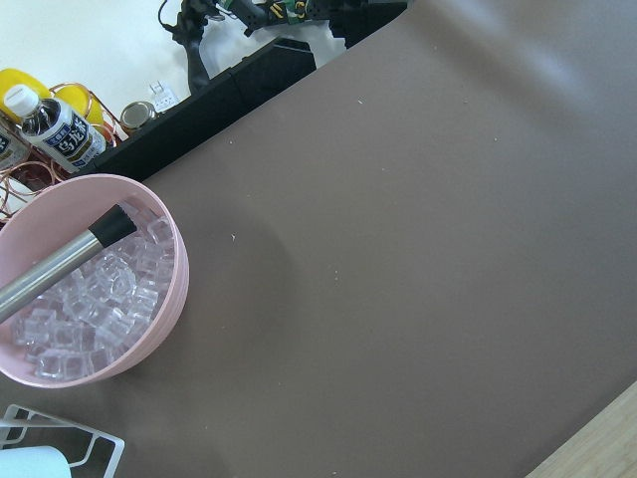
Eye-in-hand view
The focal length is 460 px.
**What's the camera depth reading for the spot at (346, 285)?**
470 millimetres.

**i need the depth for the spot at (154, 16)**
767 millimetres.

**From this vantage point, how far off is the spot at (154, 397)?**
458 millimetres.

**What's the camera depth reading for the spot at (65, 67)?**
756 millimetres.

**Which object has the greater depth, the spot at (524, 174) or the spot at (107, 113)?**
The spot at (107, 113).

